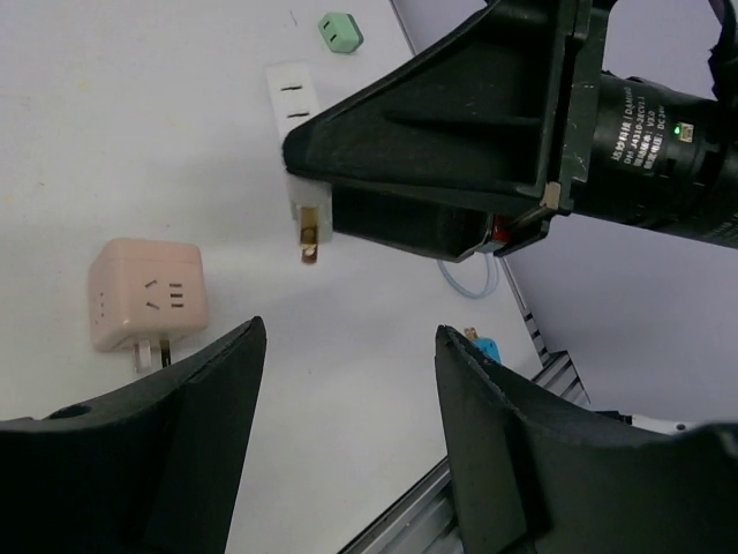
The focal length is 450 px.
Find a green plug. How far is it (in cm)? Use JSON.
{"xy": [341, 35], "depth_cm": 54.9}
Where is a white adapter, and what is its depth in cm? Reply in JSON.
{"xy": [293, 95], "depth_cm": 15.7}
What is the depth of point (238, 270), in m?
0.372
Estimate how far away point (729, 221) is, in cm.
17.9
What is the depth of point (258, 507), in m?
0.320
